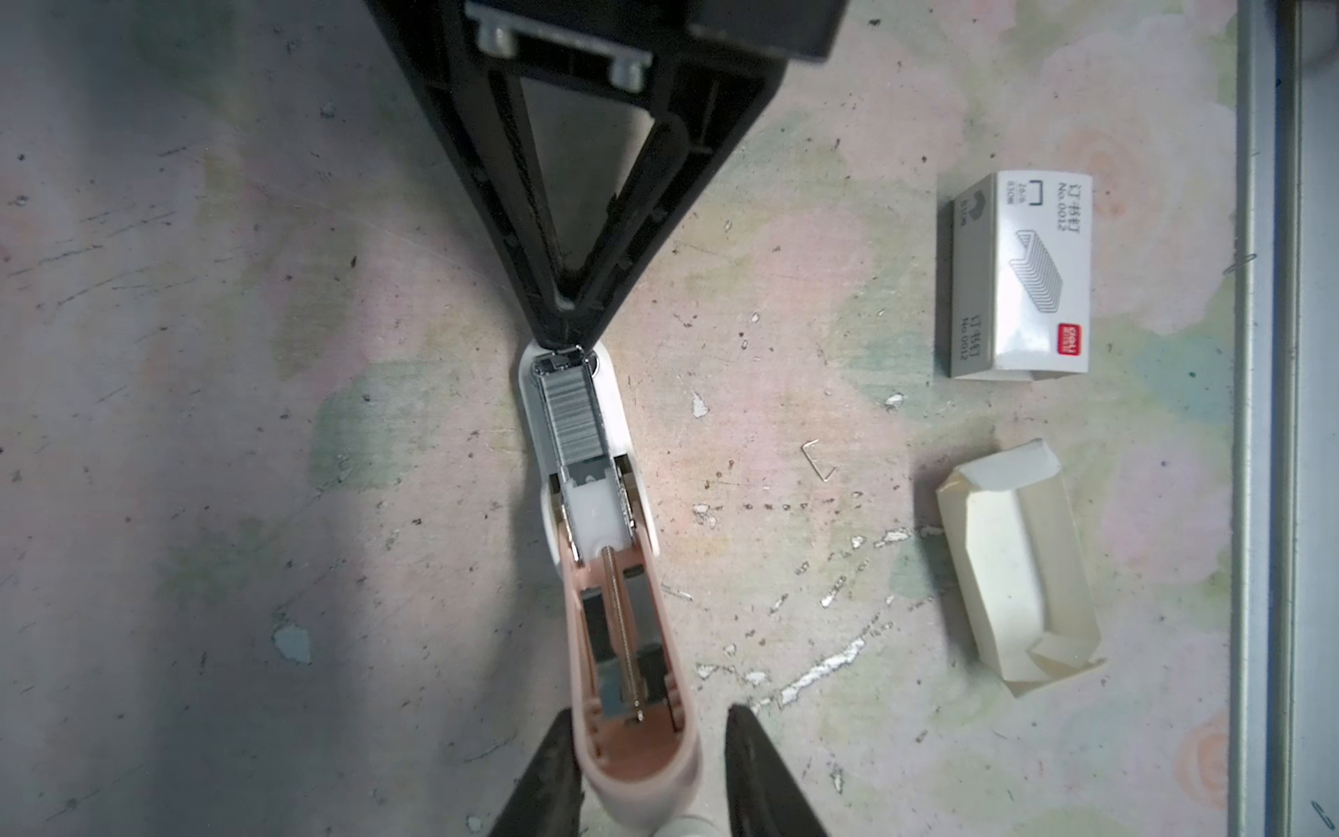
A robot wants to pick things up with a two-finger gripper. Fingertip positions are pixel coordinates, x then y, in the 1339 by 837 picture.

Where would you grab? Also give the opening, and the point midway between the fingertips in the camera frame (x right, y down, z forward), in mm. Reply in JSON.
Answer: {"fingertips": [[923, 588], [1089, 525]], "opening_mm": 59, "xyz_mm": [112, 30, 148]}

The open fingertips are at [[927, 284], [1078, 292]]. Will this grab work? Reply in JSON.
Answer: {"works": true}

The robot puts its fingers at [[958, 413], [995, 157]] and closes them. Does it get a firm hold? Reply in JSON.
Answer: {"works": true}

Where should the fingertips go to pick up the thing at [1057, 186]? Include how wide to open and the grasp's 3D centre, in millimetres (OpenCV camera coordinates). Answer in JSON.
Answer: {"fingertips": [[900, 266], [1105, 268]], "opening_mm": 69, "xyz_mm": [111, -55, 148]}

